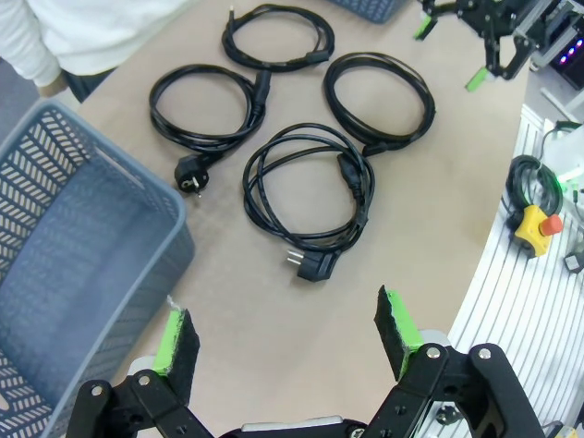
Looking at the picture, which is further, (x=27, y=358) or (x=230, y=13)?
(x=230, y=13)

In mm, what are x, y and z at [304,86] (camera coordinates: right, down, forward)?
(18, -189, 453)

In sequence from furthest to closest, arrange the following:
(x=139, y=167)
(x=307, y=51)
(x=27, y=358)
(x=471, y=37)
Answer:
(x=471, y=37) → (x=307, y=51) → (x=27, y=358) → (x=139, y=167)

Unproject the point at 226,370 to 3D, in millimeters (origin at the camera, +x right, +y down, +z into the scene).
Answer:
(-71, 165, 336)

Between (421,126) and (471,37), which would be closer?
(421,126)

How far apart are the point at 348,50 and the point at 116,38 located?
1.214 ft

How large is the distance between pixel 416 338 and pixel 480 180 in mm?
428

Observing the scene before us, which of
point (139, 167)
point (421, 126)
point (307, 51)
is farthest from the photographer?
point (307, 51)

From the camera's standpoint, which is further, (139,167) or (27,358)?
(27,358)

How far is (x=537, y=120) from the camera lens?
0.703 meters

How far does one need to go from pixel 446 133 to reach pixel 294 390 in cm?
41.3

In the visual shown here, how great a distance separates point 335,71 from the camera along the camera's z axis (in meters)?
0.455

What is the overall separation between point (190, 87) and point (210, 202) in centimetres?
17.8

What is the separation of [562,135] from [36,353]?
115.8 centimetres

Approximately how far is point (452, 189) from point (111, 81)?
52.3 centimetres

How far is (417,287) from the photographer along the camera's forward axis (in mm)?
386

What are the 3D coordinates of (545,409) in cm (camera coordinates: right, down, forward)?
(55.3, 41.2, 48.7)

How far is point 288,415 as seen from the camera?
12.89 inches

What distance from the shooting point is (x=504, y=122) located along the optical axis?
48.9 cm

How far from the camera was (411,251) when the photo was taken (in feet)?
1.309

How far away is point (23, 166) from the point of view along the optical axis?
28.3 centimetres

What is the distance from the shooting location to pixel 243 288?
364 mm

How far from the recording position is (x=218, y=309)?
35.5 cm
